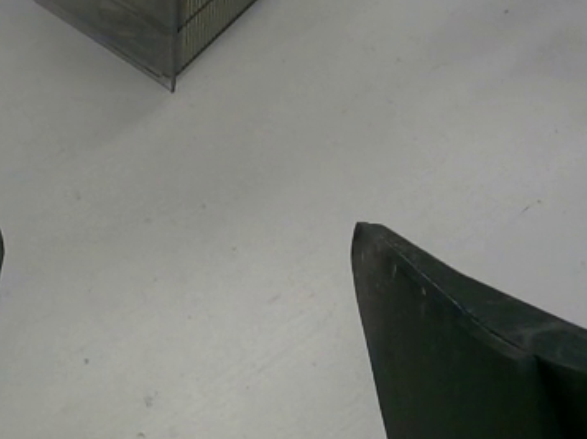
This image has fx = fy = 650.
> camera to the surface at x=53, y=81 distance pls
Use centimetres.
48.0 centimetres
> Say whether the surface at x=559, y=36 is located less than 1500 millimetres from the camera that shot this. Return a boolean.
true
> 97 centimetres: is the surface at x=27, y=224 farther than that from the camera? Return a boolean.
false
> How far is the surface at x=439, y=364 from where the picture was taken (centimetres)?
10.3 centimetres
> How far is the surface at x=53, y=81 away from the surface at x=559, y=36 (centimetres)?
43.8 centimetres
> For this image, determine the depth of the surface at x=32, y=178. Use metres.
0.437 metres
